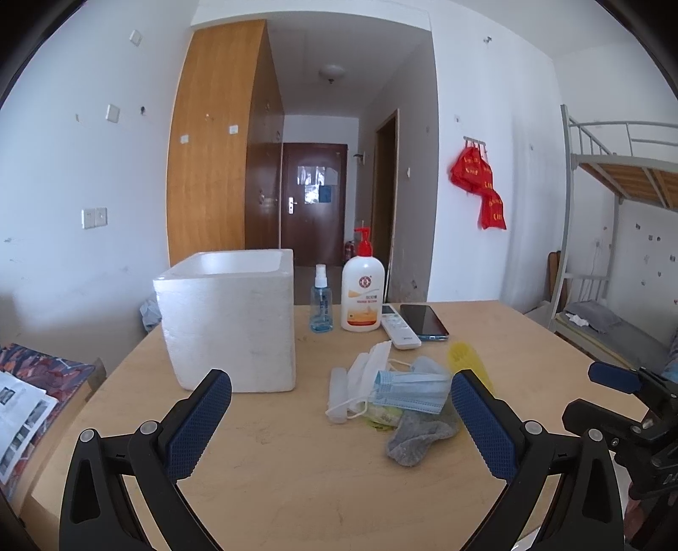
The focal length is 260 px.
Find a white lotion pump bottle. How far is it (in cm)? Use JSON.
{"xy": [363, 274], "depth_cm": 47.0}
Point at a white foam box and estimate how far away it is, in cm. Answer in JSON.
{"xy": [227, 307], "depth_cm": 27.6}
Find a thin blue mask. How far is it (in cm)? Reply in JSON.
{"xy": [424, 393], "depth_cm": 26.2}
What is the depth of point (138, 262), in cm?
116.0
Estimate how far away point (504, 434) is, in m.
0.06
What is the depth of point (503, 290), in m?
1.92
